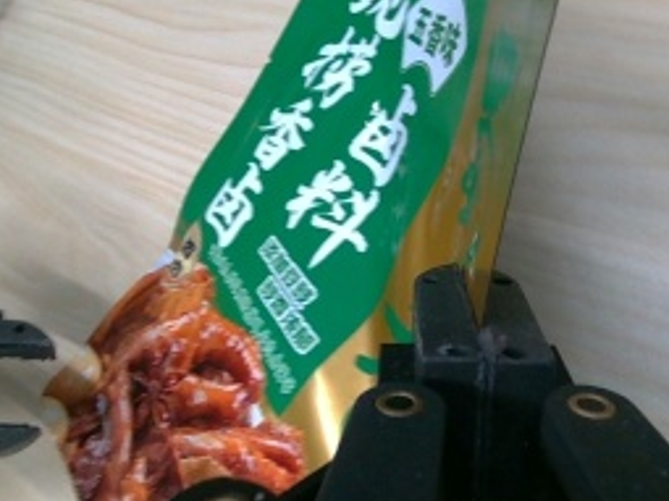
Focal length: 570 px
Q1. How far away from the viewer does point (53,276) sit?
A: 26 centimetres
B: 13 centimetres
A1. A

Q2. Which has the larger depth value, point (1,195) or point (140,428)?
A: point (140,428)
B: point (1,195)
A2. B

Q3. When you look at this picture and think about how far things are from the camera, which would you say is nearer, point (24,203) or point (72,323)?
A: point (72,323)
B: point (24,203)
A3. A

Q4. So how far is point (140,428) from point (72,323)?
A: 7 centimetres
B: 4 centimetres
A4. A

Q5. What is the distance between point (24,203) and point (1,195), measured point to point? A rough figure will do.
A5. 2 centimetres

